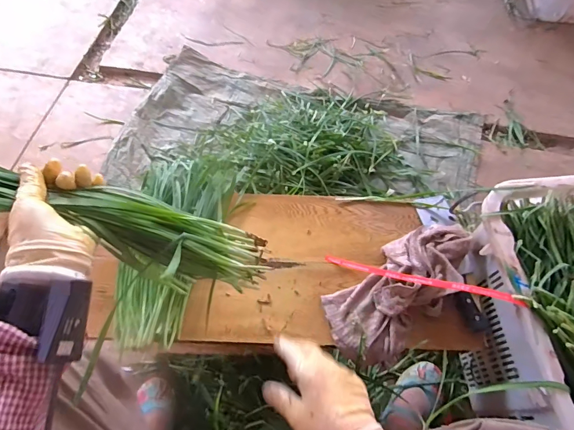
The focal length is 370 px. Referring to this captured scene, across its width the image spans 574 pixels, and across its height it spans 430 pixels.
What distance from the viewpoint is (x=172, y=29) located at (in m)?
1.410

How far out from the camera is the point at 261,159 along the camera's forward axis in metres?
1.068

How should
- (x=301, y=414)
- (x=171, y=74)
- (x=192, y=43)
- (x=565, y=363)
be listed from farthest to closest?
1. (x=192, y=43)
2. (x=171, y=74)
3. (x=565, y=363)
4. (x=301, y=414)

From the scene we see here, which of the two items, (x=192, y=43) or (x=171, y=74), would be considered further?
(x=192, y=43)

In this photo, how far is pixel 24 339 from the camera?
30.9 centimetres

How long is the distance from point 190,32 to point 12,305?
134.8 cm

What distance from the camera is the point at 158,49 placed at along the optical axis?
135.9cm

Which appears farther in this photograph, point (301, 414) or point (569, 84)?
point (569, 84)

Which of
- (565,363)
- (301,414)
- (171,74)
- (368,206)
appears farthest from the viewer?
(171,74)

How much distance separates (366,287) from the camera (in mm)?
678

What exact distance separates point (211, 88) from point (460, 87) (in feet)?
2.868

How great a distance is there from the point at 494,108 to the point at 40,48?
5.306 feet

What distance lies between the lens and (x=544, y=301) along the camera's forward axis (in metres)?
0.580

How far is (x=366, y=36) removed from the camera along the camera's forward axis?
4.702ft

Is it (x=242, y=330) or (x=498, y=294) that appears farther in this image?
(x=242, y=330)

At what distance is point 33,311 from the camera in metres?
0.316

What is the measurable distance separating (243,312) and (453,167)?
2.670 ft

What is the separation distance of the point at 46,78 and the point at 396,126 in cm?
119.6

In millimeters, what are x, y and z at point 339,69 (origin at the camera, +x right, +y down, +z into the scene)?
(189, -524, 1327)

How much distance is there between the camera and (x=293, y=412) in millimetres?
390

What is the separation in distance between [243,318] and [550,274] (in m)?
0.522

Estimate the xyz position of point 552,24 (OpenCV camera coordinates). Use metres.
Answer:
(1.118, -0.805, 1.556)

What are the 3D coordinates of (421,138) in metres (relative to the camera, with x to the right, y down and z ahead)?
(0.432, -0.247, 1.187)
